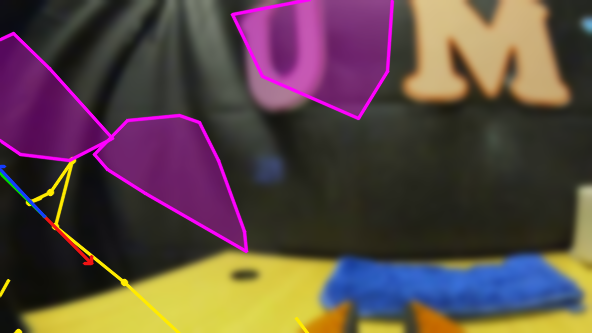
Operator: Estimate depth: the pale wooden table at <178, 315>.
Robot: 28.4 centimetres
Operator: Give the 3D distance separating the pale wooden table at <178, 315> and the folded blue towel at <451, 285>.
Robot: 34.9 centimetres
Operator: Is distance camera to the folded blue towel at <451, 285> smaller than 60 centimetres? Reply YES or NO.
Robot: YES
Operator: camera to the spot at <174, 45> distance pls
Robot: 65.1 centimetres
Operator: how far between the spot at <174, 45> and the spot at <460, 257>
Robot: 91.0 centimetres
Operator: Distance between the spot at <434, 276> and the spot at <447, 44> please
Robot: 43.6 centimetres
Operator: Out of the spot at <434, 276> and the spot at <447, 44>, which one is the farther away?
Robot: the spot at <447, 44>
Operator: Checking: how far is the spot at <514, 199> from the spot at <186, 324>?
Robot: 55.9 centimetres
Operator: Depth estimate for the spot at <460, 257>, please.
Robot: 41.6 centimetres
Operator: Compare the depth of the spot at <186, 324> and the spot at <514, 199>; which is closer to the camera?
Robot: the spot at <186, 324>
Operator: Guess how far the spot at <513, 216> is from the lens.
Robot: 36.8 centimetres
